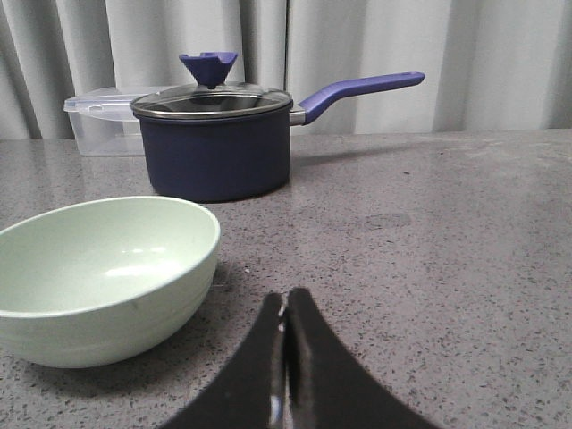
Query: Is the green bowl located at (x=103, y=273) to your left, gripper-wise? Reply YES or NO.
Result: YES.
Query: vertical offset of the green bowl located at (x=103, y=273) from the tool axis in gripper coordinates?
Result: Down 7.8 cm.
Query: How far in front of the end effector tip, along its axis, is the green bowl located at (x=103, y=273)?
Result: 16.6 cm.
